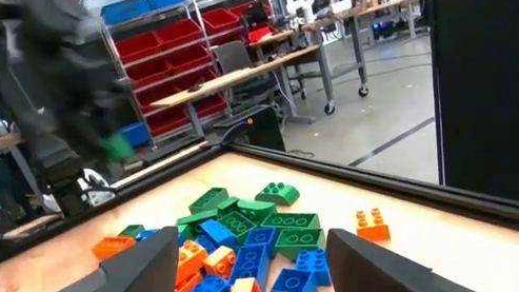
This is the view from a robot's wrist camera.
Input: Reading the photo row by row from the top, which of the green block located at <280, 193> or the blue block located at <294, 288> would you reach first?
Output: The green block.
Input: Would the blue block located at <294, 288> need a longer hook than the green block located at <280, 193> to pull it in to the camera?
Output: No.
